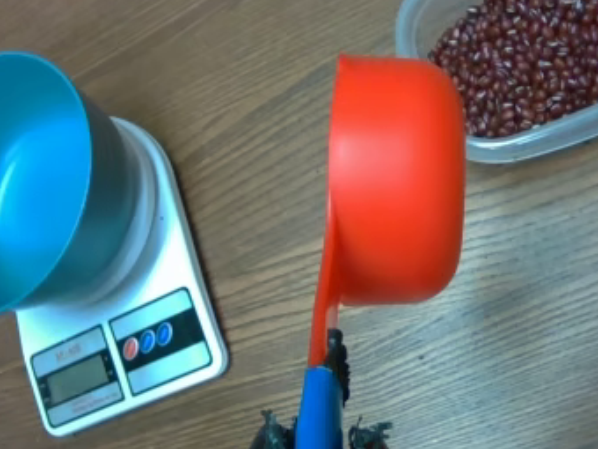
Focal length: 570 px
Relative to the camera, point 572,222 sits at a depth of 12.7 in.
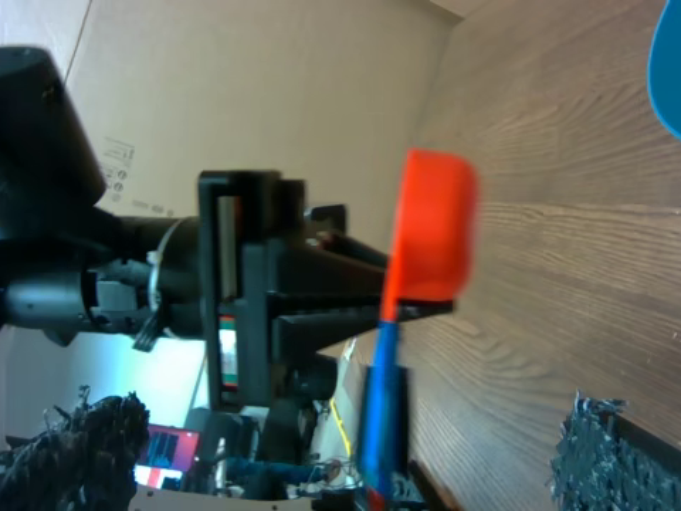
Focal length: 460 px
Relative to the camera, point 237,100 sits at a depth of 36.4 in.
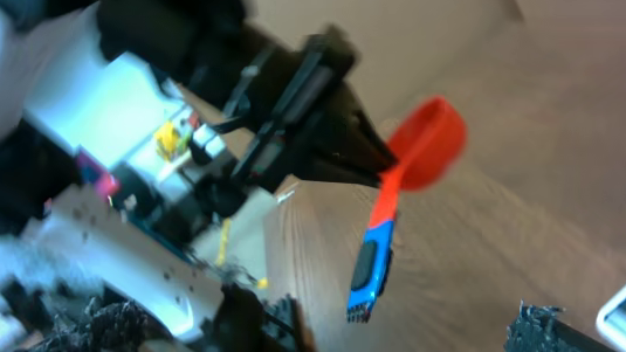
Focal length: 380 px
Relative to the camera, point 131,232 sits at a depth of 15.8 in.
